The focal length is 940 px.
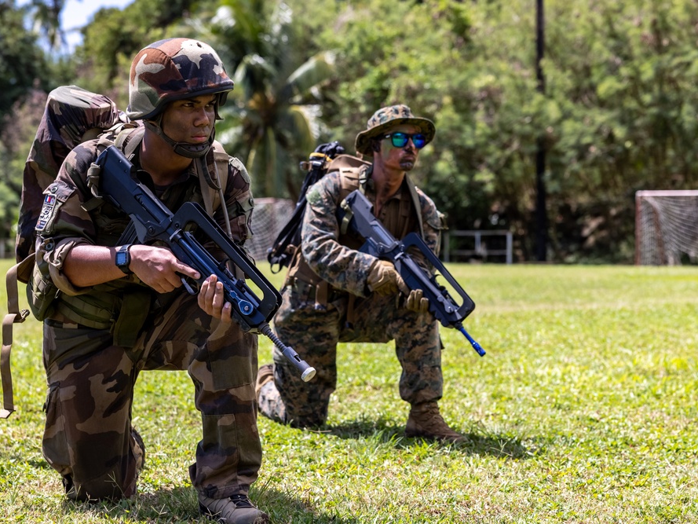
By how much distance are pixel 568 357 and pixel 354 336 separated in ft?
11.0

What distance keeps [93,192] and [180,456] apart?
6.00ft

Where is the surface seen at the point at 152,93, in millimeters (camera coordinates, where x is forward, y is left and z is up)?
(3871, 809, 696)

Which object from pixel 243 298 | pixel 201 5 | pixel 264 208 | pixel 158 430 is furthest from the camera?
pixel 201 5

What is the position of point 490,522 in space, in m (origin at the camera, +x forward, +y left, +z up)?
(4.05, -0.61, -1.12)

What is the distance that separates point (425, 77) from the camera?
33124 millimetres

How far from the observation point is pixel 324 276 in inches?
226

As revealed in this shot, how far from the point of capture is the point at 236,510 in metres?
3.81

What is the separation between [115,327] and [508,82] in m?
29.3

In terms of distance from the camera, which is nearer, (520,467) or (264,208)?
(520,467)

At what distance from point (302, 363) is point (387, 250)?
2296 mm

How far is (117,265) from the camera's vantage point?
3.74 m

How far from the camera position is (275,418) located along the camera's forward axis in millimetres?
6124

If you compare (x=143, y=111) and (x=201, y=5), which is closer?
(x=143, y=111)

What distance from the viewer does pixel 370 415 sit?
6428mm

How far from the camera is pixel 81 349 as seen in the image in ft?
13.7

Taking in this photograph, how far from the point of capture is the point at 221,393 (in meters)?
3.98

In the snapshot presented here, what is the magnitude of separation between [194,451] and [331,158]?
2.27m

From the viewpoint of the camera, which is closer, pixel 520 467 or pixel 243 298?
pixel 243 298

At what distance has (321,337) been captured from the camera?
6010mm

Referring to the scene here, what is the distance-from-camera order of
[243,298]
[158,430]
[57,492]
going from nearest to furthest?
[243,298] → [57,492] → [158,430]

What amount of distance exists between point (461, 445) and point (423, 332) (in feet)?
2.35

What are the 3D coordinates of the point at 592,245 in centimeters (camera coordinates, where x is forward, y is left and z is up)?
(3406, -879, 60)
